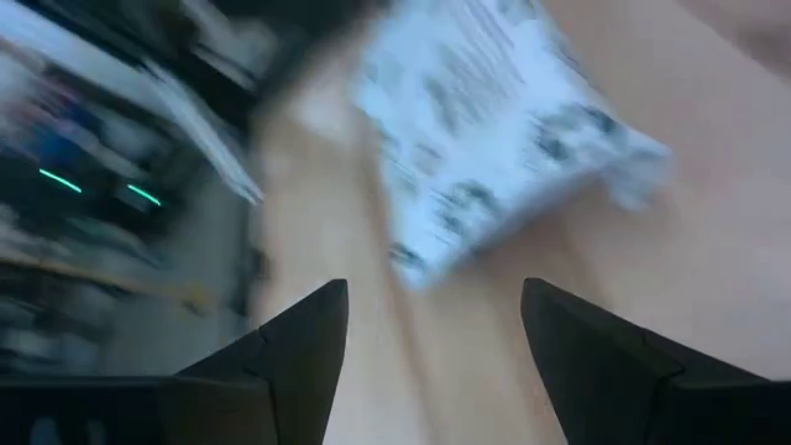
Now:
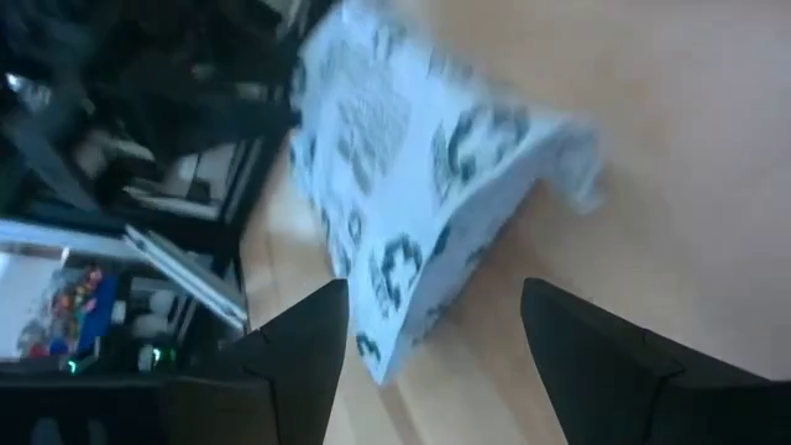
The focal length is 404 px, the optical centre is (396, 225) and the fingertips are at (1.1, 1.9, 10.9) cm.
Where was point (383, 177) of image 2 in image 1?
[475, 129]
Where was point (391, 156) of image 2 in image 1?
[489, 115]
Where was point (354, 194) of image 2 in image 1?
[436, 131]
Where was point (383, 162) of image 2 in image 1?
[479, 117]
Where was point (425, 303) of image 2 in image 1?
[473, 242]
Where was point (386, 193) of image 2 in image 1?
[474, 143]
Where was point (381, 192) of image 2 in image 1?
[469, 140]
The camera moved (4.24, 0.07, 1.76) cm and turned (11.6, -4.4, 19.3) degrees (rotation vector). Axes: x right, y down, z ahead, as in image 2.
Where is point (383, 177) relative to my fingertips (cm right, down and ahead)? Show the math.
Same point in image 1: (475, 129)
Lens distortion: small
With the camera's turn undone = (475, 129) rotated by (-11.6, 4.4, -19.3) degrees = (482, 185)
Parallax in x = 482 - 383 = 99 px
Pixels from centre = 482 - 396 = 86 px
Depth = (focal length × move right - pixels from centre × move ahead) / parallax = (404 × 4.24 - 86 × 1.76) / 99 = (1712.96 - 151.36) / 99 = 1561.6 / 99 = 15.8 cm
Right of the camera = (x - centre x) × depth / focal length = (383 - 396) × 15.8 / 404 = -0.5 cm
Down from the camera = (y - centre y) × depth / focal length = (177 - 225) × 15.8 / 404 = -1.9 cm
Offset = (right, down, depth) - fingertips = (-0.5, -1.9, 15.8) - (1.1, 1.9, 10.9) = (-1.6, -3.8, 4.9) cm
Between the fingers? no
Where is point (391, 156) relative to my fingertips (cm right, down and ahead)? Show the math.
Same point in image 1: (489, 115)
Lens distortion: small
With the camera's turn undone = (489, 115) rotated by (-11.6, 4.4, -19.3) degrees = (490, 168)
Parallax in x = 490 - 391 = 99 px
Pixels from centre = 490 - 396 = 94 px
Depth = (focal length × move right - pixels from centre × move ahead) / parallax = (404 × 4.24 - 94 × 1.76) / 99 = (1712.96 - 165.44) / 99 = 1547.52 / 99 = 15.6 cm
Right of the camera = (x - centre x) × depth / focal length = (391 - 396) × 15.6 / 404 = -0.2 cm
Down from the camera = (y - centre y) × depth / focal length = (156 - 225) × 15.6 / 404 = -2.7 cm
Offset = (right, down, depth) - fingertips = (-0.2, -2.7, 15.6) - (1.1, 1.9, 10.9) = (-1.3, -4.6, 4.7) cm
Between the fingers? no
